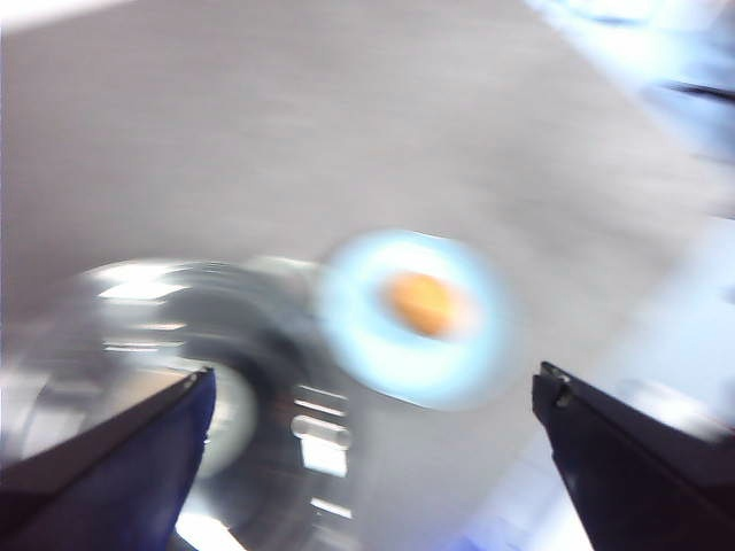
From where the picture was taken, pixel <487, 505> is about 50.3 cm away.
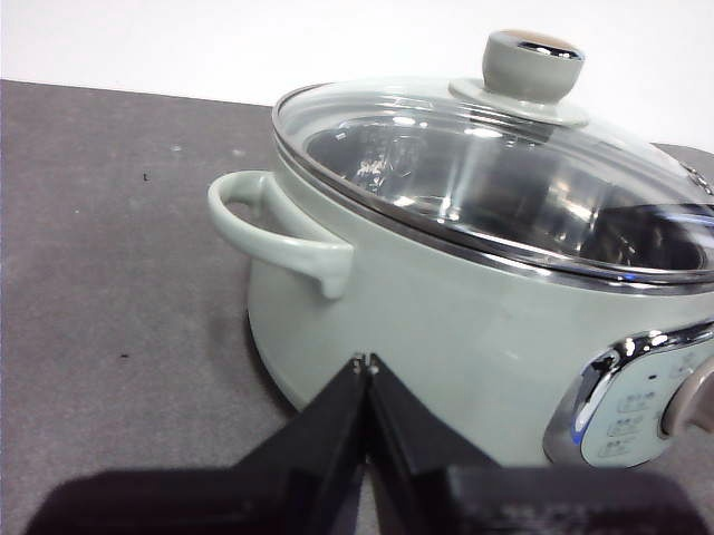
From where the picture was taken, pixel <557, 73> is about 23.1 cm away.
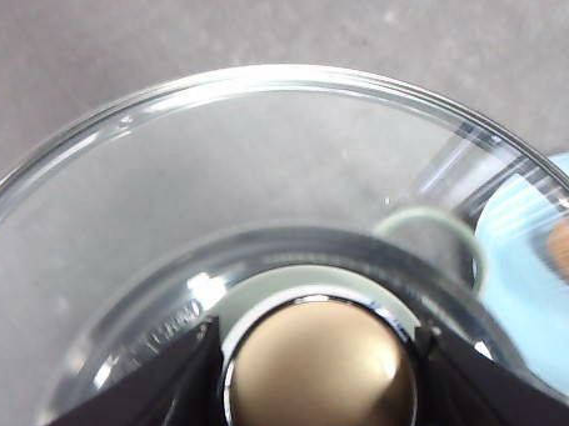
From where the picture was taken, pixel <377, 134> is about 52.0 cm away.
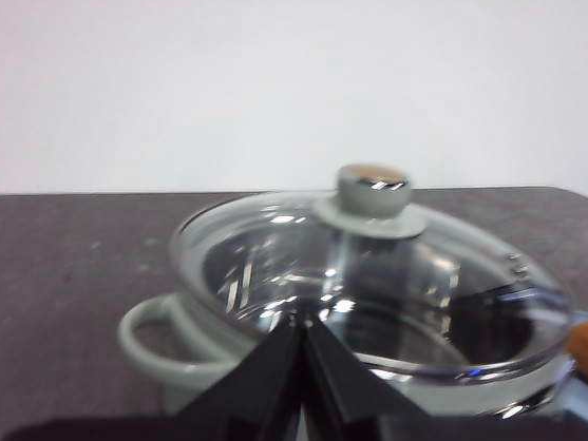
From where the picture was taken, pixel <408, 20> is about 82.3 cm away.
